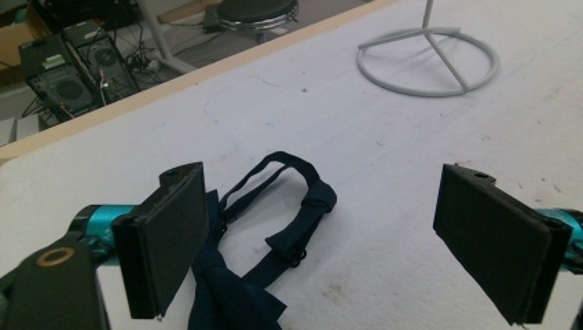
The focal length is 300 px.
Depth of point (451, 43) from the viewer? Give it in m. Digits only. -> 0.334
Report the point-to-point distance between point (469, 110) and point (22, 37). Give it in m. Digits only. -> 2.337
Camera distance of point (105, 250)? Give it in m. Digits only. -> 0.071
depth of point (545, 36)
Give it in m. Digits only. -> 0.322
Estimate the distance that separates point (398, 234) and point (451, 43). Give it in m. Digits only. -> 0.262
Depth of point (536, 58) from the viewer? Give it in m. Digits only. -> 0.295
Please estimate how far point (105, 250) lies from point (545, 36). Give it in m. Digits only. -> 0.437
